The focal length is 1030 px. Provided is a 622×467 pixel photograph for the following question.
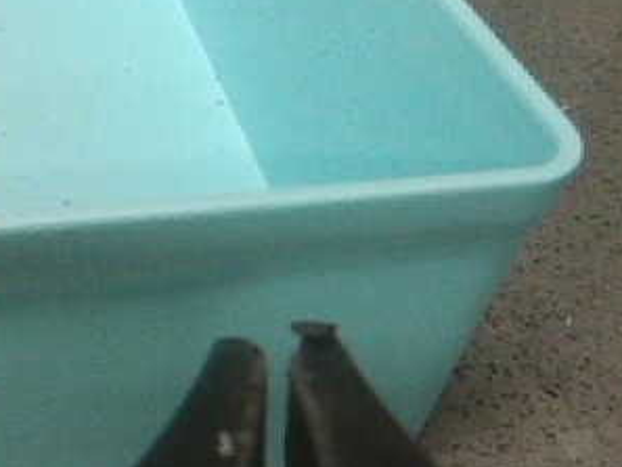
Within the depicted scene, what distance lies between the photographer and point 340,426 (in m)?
0.09

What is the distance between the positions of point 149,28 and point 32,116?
0.07 meters

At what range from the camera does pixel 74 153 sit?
0.31 metres

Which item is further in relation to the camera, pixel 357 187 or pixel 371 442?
pixel 357 187

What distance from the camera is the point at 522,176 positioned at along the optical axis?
17.6 centimetres

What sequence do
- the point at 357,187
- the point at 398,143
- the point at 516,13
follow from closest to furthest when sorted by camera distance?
the point at 357,187
the point at 398,143
the point at 516,13

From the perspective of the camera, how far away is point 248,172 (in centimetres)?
32.2

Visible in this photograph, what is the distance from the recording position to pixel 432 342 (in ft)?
0.67

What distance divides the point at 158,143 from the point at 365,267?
161 mm

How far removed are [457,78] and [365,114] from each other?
4.4 centimetres

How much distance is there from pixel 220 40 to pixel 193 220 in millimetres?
207

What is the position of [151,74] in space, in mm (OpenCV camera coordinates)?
(-55, -55, 352)

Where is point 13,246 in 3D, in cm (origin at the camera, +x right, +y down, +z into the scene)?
(-4.2, 0.2, 14.6)

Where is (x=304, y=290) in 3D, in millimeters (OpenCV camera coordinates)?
(-1, 10, 177)

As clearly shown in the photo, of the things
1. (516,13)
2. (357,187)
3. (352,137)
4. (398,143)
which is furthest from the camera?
(516,13)

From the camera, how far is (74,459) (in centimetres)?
19.1

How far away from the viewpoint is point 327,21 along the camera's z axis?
0.886 ft

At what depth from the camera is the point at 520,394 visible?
28.2cm

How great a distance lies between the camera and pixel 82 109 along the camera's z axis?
33.0 centimetres

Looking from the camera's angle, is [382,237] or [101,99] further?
[101,99]

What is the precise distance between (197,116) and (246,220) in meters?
0.18

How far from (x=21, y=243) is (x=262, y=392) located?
0.06 m
